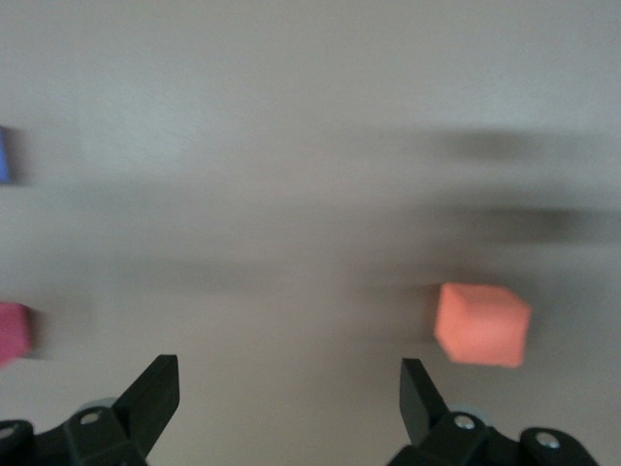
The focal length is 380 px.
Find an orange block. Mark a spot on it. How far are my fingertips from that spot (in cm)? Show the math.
Where the fingertips would meet: pixel (289, 379), depth ≈ 16.4 cm
Orange block: pixel (481, 323), depth ≈ 34.2 cm
Forward = object depth - fingertip depth = 34.2 - 16.4 = 17.8 cm
Right of the fingertips ≈ 16.4 cm
Down from the fingertips ≈ 1.7 cm
Total distance = √(forward² + right² + down²) = √(17.8² + 16.4² + 1.7²) = 24.3 cm
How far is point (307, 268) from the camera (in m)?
0.403
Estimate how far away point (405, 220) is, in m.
0.387
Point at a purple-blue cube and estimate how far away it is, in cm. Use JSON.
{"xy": [1, 156], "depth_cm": 39.6}
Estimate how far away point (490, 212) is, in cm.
38.0
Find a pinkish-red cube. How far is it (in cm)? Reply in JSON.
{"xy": [14, 332], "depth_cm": 42.3}
